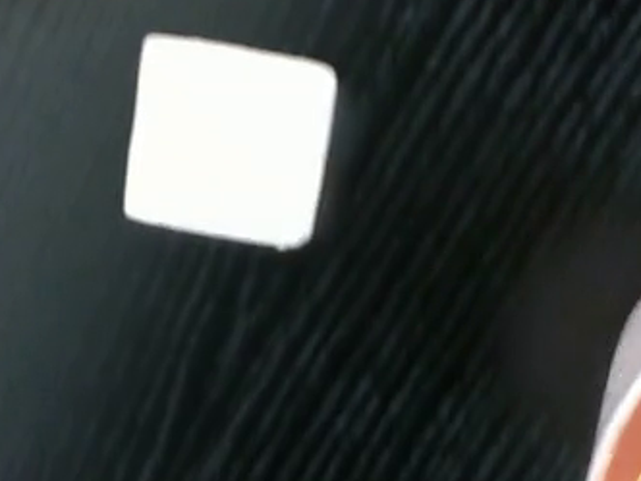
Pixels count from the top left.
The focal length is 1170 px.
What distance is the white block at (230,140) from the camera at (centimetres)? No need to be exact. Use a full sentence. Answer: The white block at (230,140) is at a depth of 23 cm.
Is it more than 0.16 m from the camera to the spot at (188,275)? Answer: yes
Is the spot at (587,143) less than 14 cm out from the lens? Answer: no
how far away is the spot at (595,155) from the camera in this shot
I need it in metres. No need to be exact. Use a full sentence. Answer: Along the camera's viewing axis, the spot at (595,155) is 0.25 m out.
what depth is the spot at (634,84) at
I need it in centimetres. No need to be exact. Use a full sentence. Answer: The spot at (634,84) has a depth from the camera of 25 cm.
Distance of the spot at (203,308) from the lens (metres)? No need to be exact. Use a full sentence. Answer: The z-distance from the camera to the spot at (203,308) is 0.26 m.
